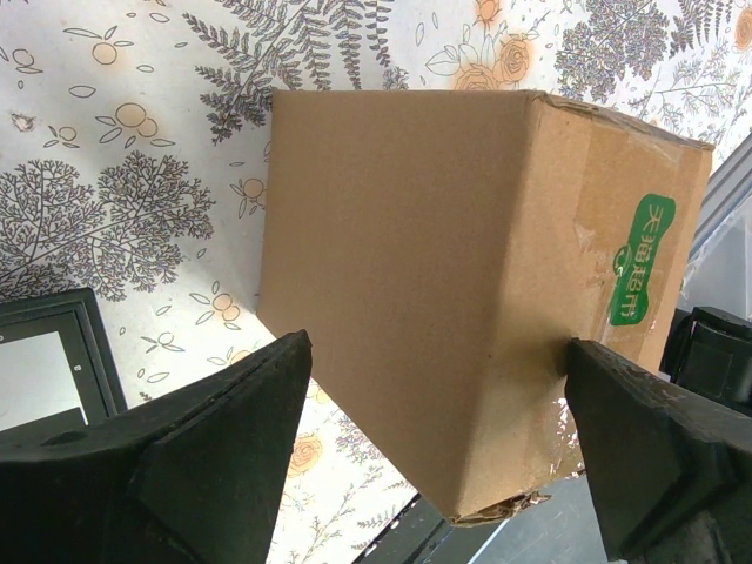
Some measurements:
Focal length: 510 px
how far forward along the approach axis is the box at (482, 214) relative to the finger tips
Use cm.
1.2cm.
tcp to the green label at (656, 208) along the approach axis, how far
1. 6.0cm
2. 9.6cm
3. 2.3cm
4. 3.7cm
4
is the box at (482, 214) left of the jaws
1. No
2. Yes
1
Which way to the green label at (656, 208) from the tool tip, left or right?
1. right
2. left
1
